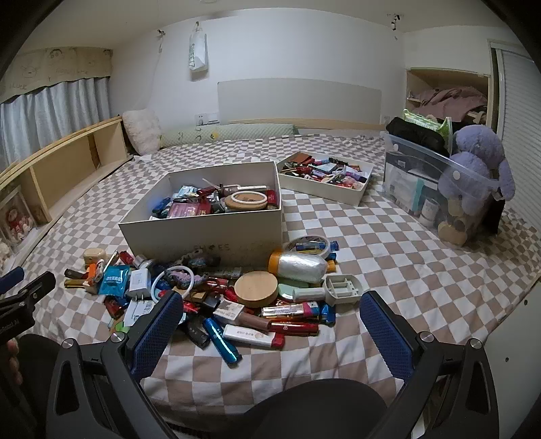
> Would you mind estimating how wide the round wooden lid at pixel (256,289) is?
0.065 meters wide.
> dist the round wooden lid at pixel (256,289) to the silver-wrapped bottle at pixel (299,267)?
~0.072 meters
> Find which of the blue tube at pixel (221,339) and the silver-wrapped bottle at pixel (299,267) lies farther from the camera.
The silver-wrapped bottle is further away.
